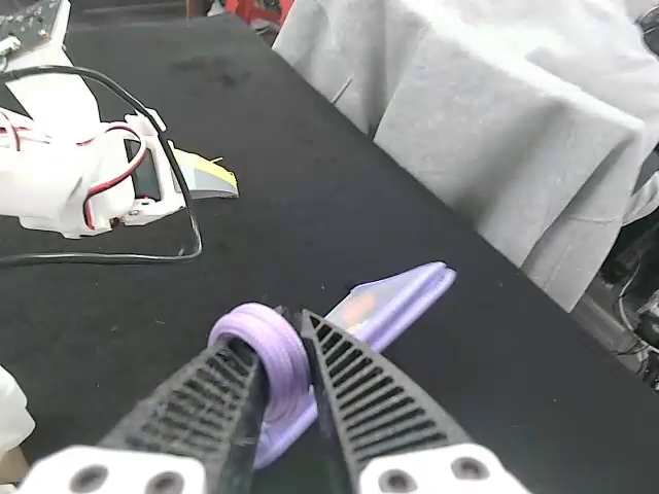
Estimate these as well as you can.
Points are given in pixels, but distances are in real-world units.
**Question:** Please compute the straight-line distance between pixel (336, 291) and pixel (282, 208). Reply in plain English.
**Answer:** Pixel (336, 291) and pixel (282, 208) sit about 4.7 inches from each other.

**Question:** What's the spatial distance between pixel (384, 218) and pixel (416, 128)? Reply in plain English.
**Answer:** Measured point to point, pixel (384, 218) and pixel (416, 128) are 6.0 inches apart.

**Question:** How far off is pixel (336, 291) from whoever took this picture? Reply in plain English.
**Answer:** The z-distance from the camera to pixel (336, 291) is 17.8 inches.

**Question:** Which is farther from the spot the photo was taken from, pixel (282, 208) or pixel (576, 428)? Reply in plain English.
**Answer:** Of the two, pixel (282, 208) and pixel (576, 428), the farther is pixel (282, 208).

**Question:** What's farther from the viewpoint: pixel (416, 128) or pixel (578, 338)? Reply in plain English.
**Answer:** In this photo, of pixel (416, 128) and pixel (578, 338), the more distant one is pixel (416, 128).

